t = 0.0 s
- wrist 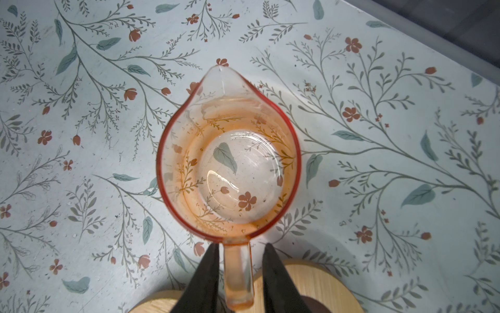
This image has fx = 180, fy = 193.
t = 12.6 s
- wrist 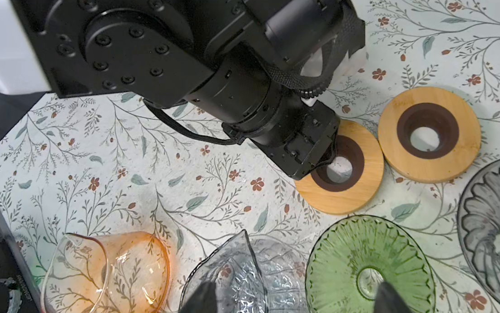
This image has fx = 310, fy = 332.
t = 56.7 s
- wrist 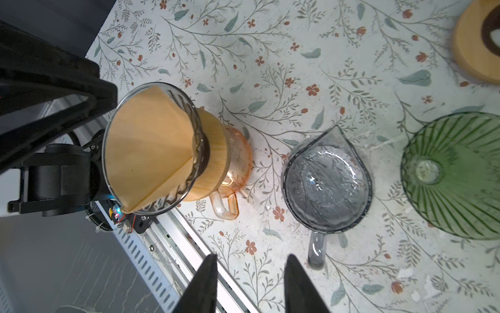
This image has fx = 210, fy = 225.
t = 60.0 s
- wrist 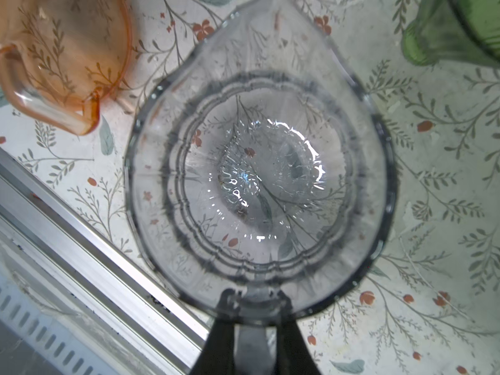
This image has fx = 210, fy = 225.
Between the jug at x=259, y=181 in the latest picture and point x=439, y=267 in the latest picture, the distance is 154 mm.
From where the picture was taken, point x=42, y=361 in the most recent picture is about 209 mm away.
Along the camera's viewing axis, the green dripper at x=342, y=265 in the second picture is 277 mm out.
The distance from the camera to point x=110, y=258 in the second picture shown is 422 mm.
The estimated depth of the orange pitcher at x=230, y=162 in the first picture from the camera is 177 mm.
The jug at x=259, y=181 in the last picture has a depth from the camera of 164 mm.
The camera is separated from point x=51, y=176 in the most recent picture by 188 mm.
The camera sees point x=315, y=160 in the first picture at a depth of 171 mm.
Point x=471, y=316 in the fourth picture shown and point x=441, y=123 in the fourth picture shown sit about 144 mm from each other.
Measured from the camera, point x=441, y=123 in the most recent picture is 148 mm away.
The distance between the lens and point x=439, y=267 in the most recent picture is 161 mm.
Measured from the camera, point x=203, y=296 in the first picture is 60 mm away.
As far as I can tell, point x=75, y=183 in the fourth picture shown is 186 mm from the camera.
